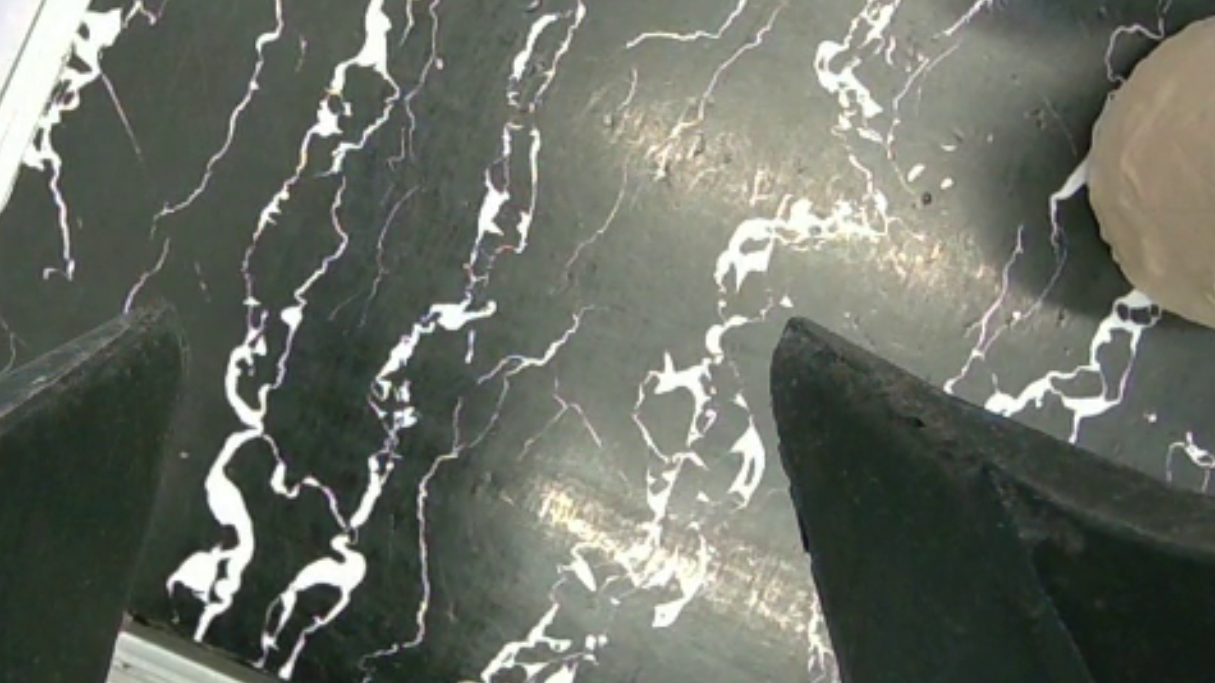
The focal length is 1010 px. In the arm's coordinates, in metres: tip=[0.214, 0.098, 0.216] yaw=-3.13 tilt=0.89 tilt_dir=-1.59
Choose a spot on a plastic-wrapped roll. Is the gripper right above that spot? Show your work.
Plastic-wrapped roll: pixel (1203, 170)
Where the gripper would land: (462, 272)
Error right in the picture: about 0.221 m
Error up in the picture: about 0.033 m
Picture right, in the arm's axes = (cos(yaw), sin(yaw)) = (cos(-3.13), sin(-3.13)) = (-1.000, -0.012)
Picture up, in the arm's axes = (-sin(yaw), cos(yaw)) = (0.012, -1.000)
Move = error right * picture right + error up * picture up = 0.221 * (-1.000, -0.012) + 0.033 * (0.012, -1.000) = (-0.221, -0.036) m
New position = tip + move = (0.214, 0.098) + (-0.221, -0.036) = (-0.007, 0.062) m
Distance to move = sqrt((-0.221)^2 + (-0.036)^2) = 0.224 m
Lined up (within 0.02 m)? 0.224 >= 0.02, so no
